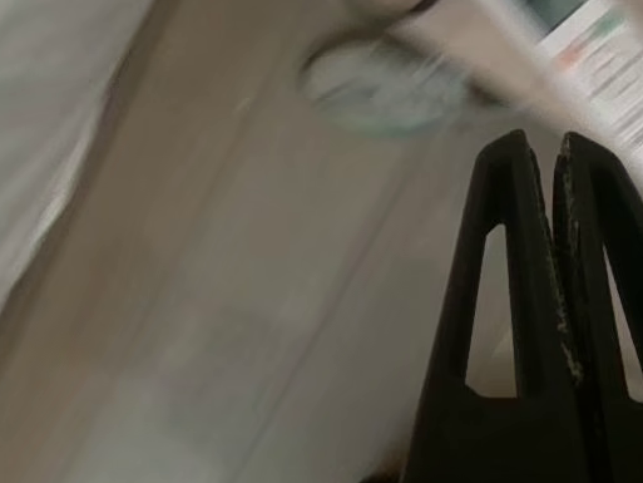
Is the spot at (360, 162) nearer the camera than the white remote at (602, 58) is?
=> No
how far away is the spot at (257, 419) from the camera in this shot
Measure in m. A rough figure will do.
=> Approx. 1.15 metres
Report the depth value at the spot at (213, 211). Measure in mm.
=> Approx. 1056 millimetres
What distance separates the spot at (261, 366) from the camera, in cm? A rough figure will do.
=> Approx. 112 centimetres
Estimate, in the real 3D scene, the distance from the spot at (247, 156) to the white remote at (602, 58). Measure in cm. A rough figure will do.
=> Approx. 66 centimetres
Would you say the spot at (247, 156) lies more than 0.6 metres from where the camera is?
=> Yes
